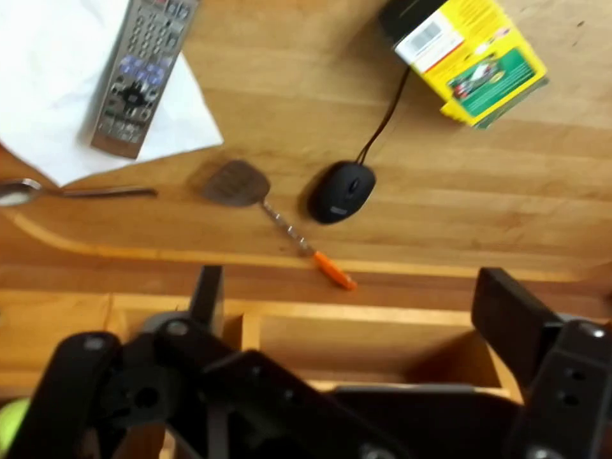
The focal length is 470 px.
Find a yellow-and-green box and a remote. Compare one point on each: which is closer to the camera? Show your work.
Yellow-and-green box: pixel (475, 64), depth: about 39.2 cm
Remote: pixel (134, 95), depth: about 43.2 cm
Compare the depths: 39.2 < 43.2
Closer to the camera: yellow-and-green box
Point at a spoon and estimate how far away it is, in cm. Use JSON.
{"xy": [16, 192], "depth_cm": 53.3}
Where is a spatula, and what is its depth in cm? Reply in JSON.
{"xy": [287, 227], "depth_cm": 62.0}
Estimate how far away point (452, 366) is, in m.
0.59
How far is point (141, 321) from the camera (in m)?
0.52
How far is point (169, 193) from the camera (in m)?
0.56
